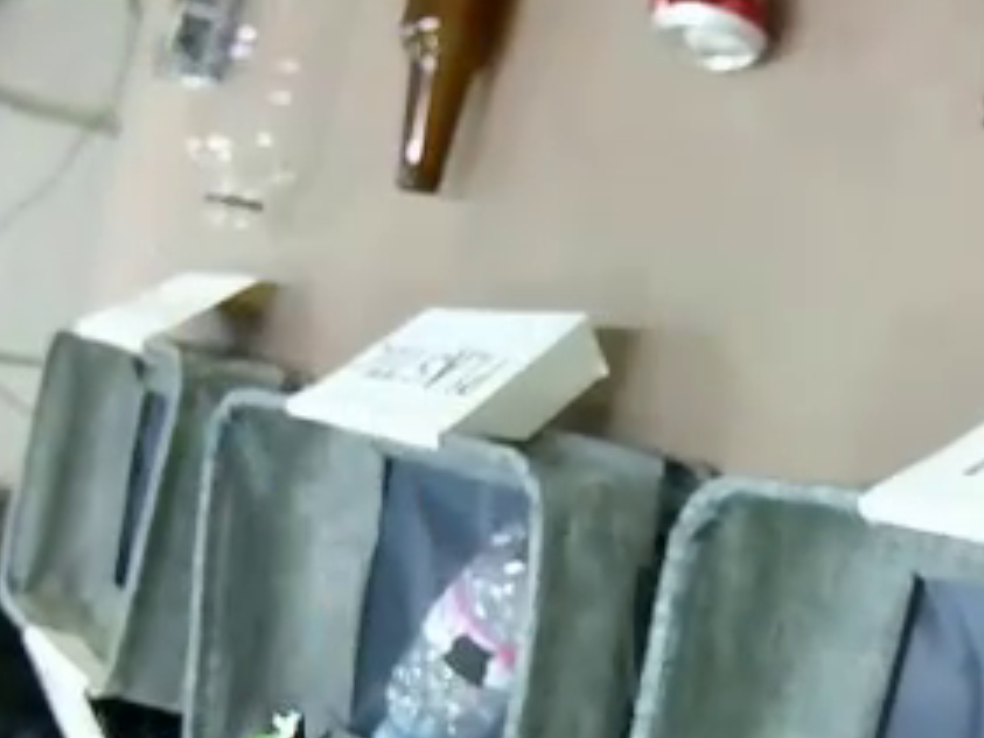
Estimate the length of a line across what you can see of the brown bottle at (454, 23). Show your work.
Real size ≈ 5.5 cm
Endpoints: (407, 12), (502, 34)
Apparent size = √((502 - 407)² + (34 - 12)²) = 98 px
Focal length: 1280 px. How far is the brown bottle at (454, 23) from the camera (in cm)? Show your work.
Distance from the camera = focal length × real size / apparent size = 1280 × 5.5 / 98 = 71.8 cm
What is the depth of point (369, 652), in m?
0.708
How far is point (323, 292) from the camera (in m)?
0.793
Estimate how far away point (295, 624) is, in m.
0.718
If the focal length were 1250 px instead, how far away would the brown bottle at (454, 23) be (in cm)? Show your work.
Distance from the camera = focal length × real size / apparent size = 1250 × 5.5 / 98 = 70.2 cm
